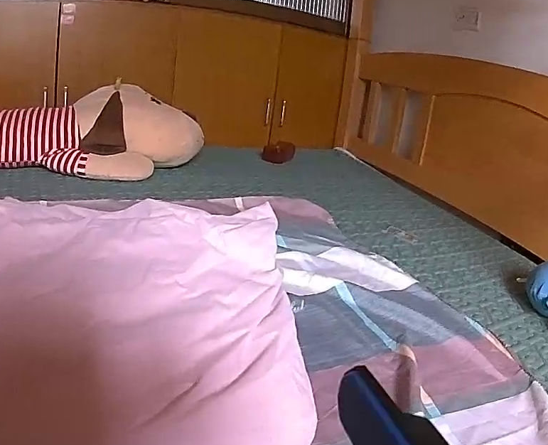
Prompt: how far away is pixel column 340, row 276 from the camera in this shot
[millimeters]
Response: 687 millimeters.

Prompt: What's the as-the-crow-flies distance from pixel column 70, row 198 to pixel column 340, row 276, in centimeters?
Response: 55.1 centimeters.

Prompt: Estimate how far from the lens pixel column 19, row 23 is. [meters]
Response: 1.046 meters.

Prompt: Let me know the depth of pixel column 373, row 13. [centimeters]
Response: 159.5 centimeters.

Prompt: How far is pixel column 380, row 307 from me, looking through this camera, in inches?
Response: 24.2 inches.

